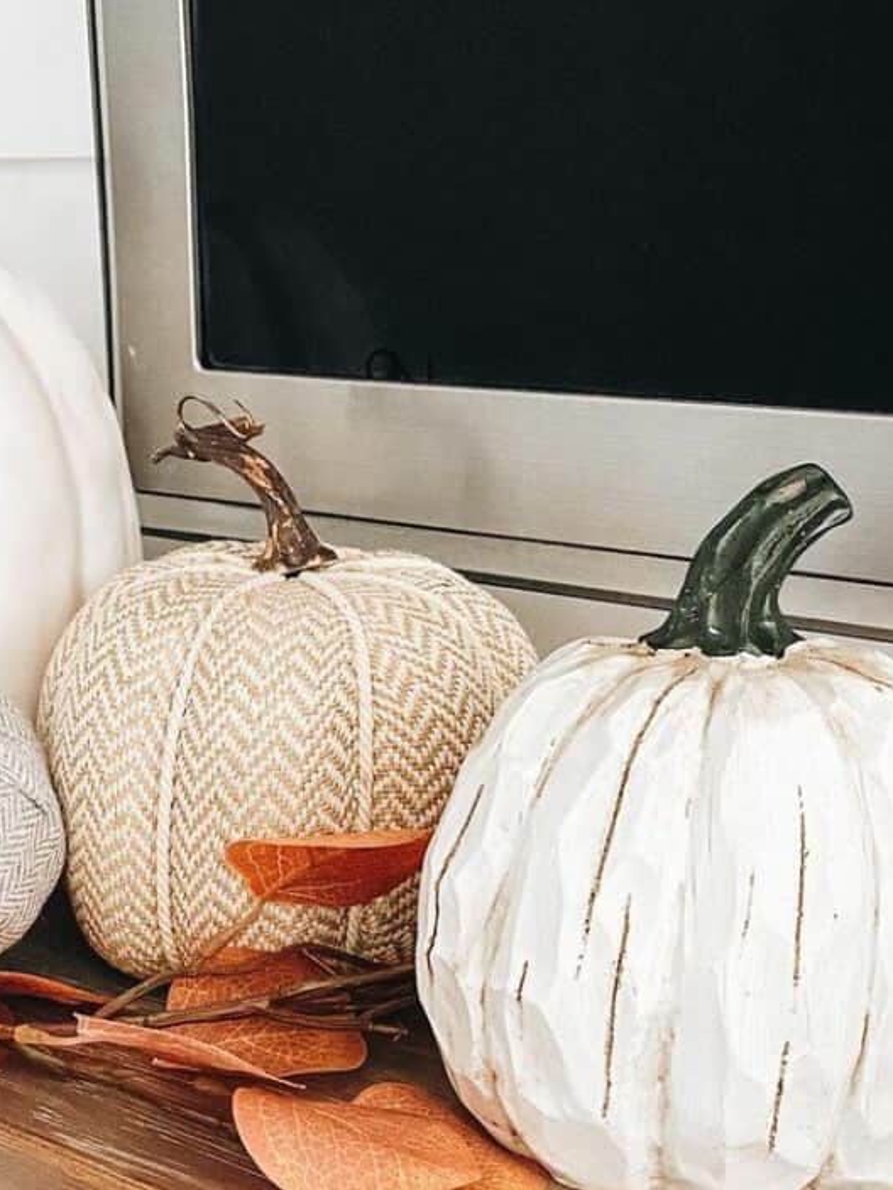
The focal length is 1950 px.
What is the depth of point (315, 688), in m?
0.527
